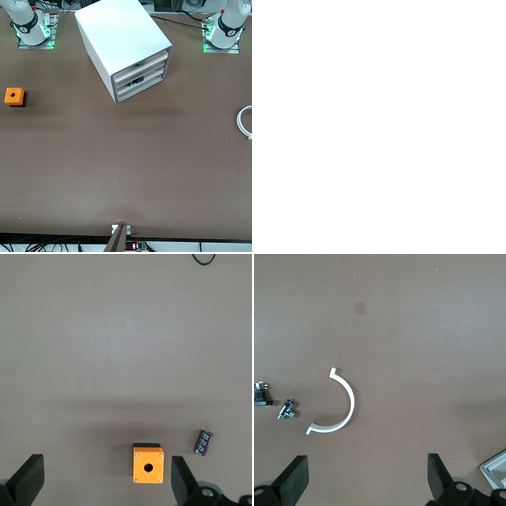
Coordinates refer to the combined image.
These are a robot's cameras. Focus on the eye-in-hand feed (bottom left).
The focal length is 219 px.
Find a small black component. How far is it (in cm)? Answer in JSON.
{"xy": [203, 441], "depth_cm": 56.0}
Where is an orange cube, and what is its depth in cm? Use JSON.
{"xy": [148, 465], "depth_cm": 53.9}
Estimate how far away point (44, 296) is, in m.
0.55
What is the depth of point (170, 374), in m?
0.56
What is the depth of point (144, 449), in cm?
54.0
